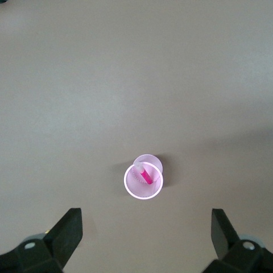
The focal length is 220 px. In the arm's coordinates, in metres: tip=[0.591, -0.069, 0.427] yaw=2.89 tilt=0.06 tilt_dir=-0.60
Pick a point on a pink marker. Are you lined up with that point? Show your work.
Pink marker: pixel (145, 172)
Going straight down, the gripper lands at: (166, 151)
Gap right in the picture: about -0.049 m
Gap up in the picture: about -0.043 m
Picture right, in the arm's axes = (cos(yaw), sin(yaw)) = (cos(2.89), sin(2.89)) = (-0.969, 0.249)
Picture up, in the arm's axes = (-sin(yaw), cos(yaw)) = (-0.249, -0.969)
Move = gap right * picture right + gap up * picture up = -0.049 * (-0.969, 0.249) + (-0.043) * (-0.249, -0.969) = (0.058, 0.029) m
Target = tip + move = (0.591, -0.069) + (0.058, 0.029) = (0.649, -0.040) m
Length of the move = sqrt(0.058^2 + 0.029^2) = 0.065 m
Lined up (within 0.02 m)? 0.065 >= 0.02, so no
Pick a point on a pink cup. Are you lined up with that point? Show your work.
Pink cup: pixel (128, 186)
Going straight down, the gripper lands at: (166, 151)
Gap right in the picture: about -0.089 m
Gap up in the picture: about -0.072 m
Picture right, in the arm's axes = (cos(yaw), sin(yaw)) = (cos(2.89), sin(2.89)) = (-0.969, 0.249)
Picture up, in the arm's axes = (-sin(yaw), cos(yaw)) = (-0.249, -0.969)
Move = gap right * picture right + gap up * picture up = -0.089 * (-0.969, 0.249) + (-0.072) * (-0.249, -0.969) = (0.104, 0.048) m
Target = tip + move = (0.591, -0.069) + (0.104, 0.048) = (0.695, -0.021) m
Length of the move = sqrt(0.104^2 + 0.048^2) = 0.115 m
Lined up (within 0.02 m)? 0.115 >= 0.02, so no
